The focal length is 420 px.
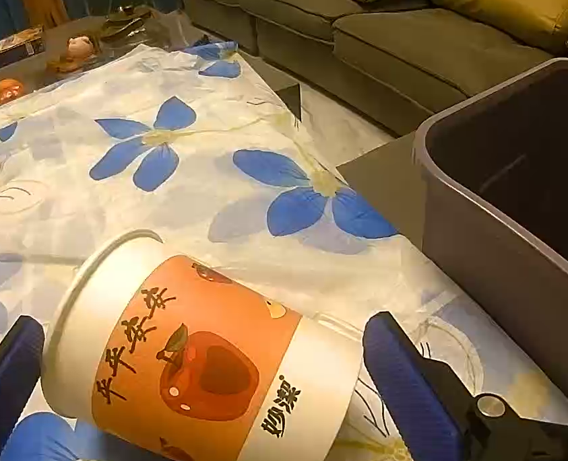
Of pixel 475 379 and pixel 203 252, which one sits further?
pixel 203 252

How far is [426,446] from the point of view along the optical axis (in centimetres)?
7.9

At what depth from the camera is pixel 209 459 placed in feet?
0.326

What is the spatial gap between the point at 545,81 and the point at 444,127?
12.7 centimetres

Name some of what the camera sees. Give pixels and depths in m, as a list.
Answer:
- grey sofa (432, 50): 1.066 m
- grey bin (509, 229): 0.136 m

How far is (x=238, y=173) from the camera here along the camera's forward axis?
0.249m

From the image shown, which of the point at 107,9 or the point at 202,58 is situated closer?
the point at 202,58

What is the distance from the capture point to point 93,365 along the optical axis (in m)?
0.097

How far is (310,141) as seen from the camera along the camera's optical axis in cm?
28.8

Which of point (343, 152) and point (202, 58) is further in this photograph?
point (343, 152)

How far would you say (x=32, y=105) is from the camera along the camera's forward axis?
34.1 cm

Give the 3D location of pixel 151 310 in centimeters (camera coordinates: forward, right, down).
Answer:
(10.3, -3.4, 2.1)

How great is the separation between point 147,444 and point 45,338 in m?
0.042

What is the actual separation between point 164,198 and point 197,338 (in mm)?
148

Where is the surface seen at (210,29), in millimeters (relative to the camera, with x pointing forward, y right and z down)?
(2188, -389, -1160)

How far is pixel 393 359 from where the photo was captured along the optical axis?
0.101 metres

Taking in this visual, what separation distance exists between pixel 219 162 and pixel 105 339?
17.4cm

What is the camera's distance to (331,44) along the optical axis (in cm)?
135.1
